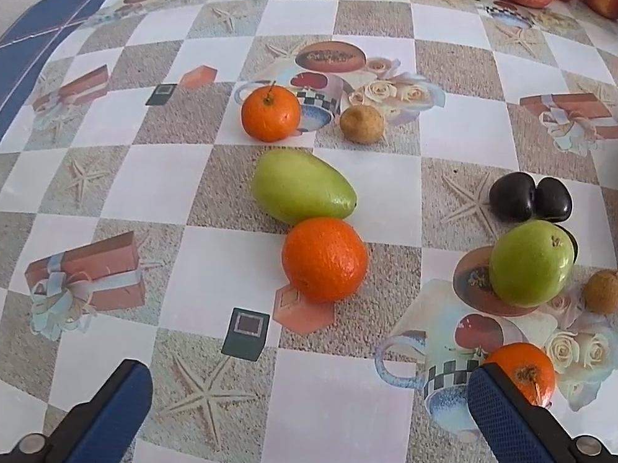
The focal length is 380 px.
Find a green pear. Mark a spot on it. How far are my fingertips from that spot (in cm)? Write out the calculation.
Where the fingertips would meet: at (305, 350), depth ~ 13.1 cm
Green pear: at (294, 185), depth ~ 17.9 cm
Ahead = object depth - fingertip depth = 17.9 - 13.1 = 4.8 cm
Right of the fingertips ~ -0.5 cm
Down from the fingertips ~ -6.6 cm
Total distance = sqrt(ahead**2 + right**2 + down**2) = sqrt(4.8**2 + (-0.5)**2 + (-6.6)**2) = 8.2 cm
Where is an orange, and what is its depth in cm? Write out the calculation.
Position in the image: (325, 260)
Edges: (291, 230), (358, 287)
Size in the image = sqrt((358 - 291)**2 + (287 - 230)**2) = 88 px
True size ~ 3.9 cm
Distance = focal length * true size / size in the image = 380 * 3.9 / 88 = 16.8 cm
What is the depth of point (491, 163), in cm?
21.4
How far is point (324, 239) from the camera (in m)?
0.164
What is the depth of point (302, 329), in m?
0.182
